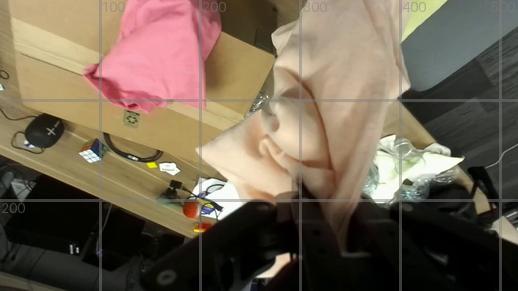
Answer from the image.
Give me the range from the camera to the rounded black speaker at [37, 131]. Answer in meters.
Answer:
0.972 meters
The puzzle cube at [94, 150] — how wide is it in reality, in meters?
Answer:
0.086 meters
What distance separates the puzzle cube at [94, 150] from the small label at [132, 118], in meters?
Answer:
0.510 meters
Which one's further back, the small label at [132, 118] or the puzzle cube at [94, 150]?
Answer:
the puzzle cube
